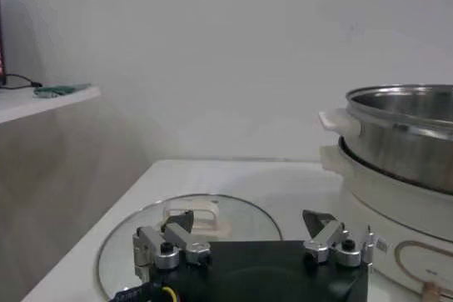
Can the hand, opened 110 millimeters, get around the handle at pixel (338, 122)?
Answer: yes
